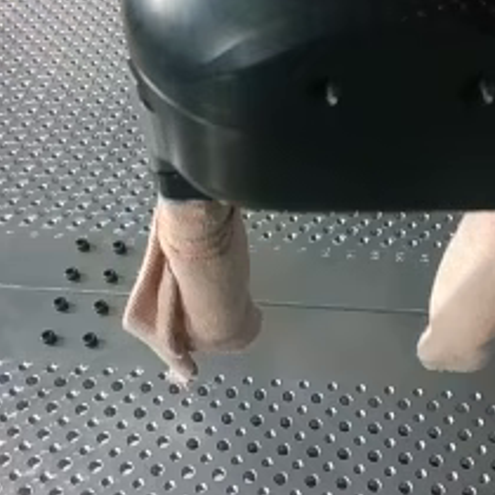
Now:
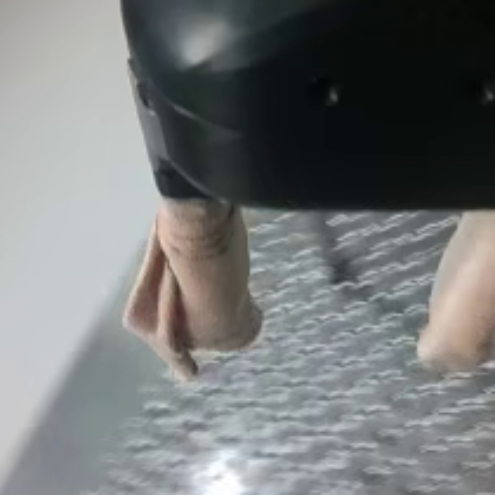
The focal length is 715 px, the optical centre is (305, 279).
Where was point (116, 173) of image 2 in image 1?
out of view
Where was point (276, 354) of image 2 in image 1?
out of view
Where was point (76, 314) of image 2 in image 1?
out of view
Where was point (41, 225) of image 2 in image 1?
out of view
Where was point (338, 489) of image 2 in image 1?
out of view
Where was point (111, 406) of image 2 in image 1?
out of view
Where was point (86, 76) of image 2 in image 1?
out of view
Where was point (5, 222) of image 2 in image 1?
out of view
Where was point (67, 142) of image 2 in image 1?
out of view
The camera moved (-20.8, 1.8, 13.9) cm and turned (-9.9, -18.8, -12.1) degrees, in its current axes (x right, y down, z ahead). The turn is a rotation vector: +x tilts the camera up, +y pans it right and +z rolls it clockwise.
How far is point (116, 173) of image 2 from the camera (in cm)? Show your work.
Match in image 1: out of view, so can't triangulate
Estimated depth ≈ 45.0 cm
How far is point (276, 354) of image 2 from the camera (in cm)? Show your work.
Match in image 1: out of view, so can't triangulate
Estimated depth ≈ 36.9 cm
